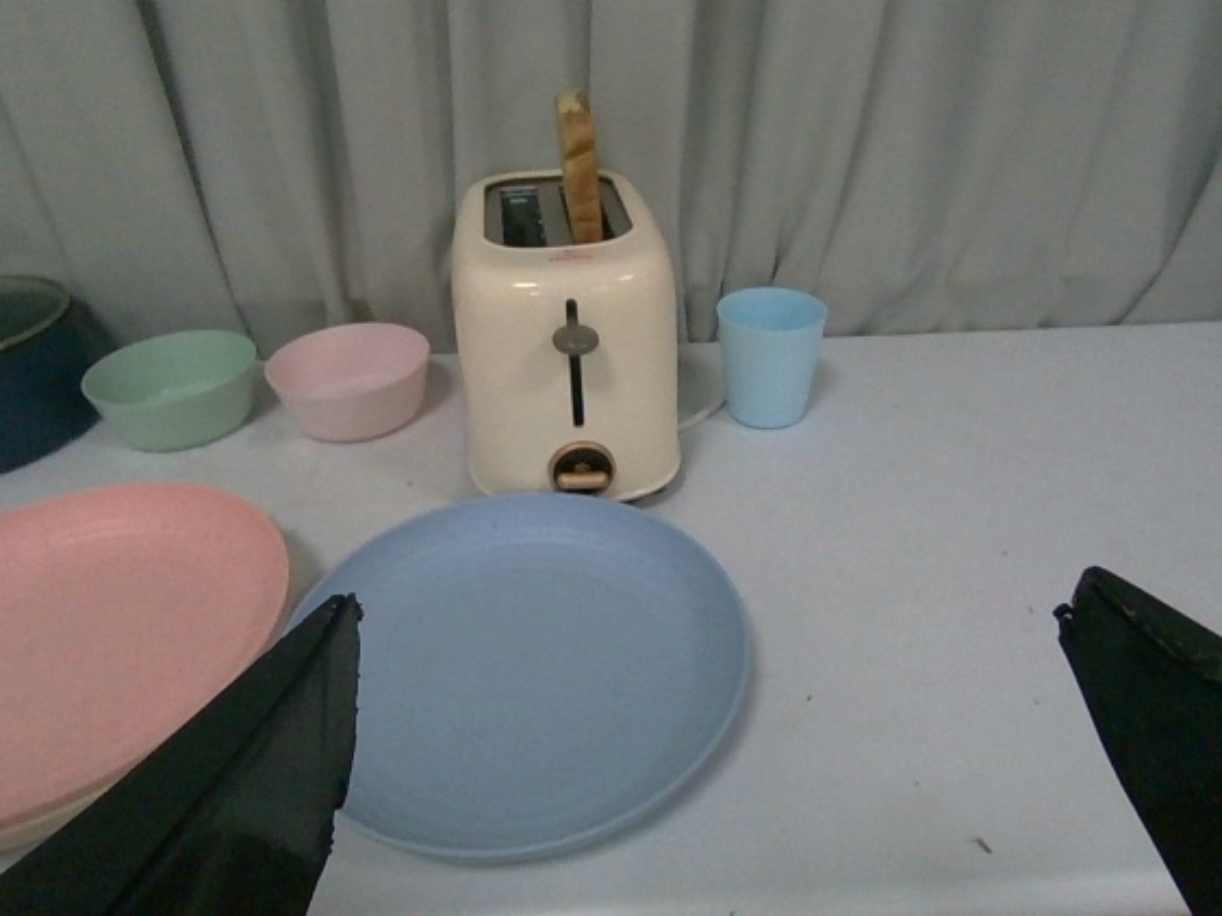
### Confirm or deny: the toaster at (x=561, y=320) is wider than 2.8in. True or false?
True

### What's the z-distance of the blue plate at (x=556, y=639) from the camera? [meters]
Depth: 0.447m.

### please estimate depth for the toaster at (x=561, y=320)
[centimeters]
46.8cm.

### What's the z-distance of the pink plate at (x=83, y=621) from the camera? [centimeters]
It's about 46.5cm away.

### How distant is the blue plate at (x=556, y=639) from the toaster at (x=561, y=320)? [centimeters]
16.8cm

